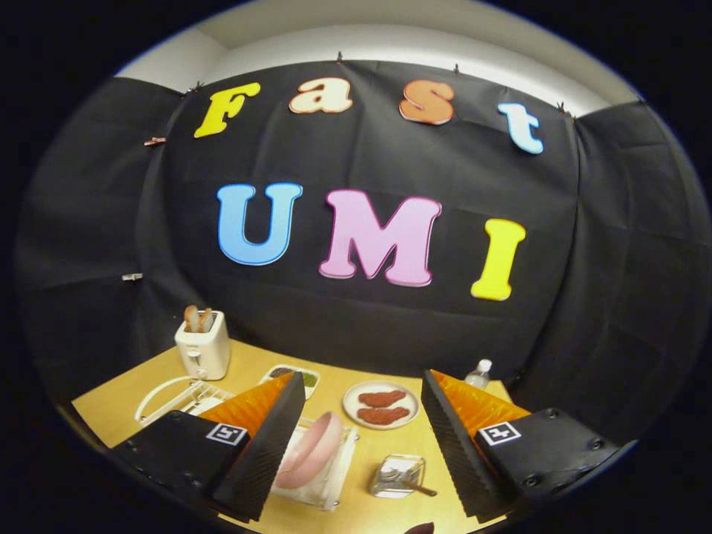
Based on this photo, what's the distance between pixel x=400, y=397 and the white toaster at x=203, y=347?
527 mm
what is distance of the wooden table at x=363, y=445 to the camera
380 mm
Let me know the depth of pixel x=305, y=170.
708 mm
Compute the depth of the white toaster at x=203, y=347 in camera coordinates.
494 mm
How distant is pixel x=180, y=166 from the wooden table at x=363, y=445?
1244 mm
